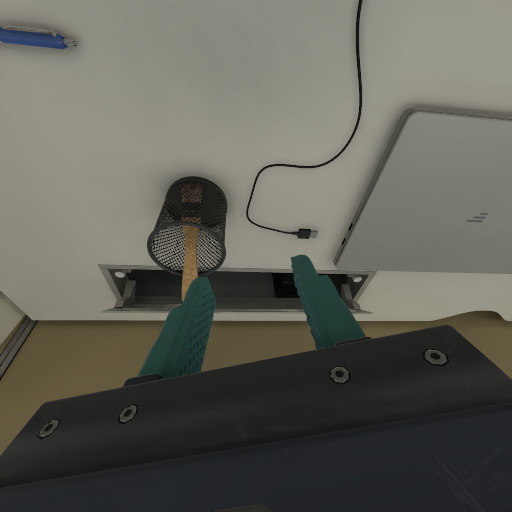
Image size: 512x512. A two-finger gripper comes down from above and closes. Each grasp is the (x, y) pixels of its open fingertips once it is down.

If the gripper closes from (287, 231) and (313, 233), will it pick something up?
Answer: No

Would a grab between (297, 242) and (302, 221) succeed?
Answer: Yes

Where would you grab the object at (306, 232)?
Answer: [[298, 242], [302, 222]]

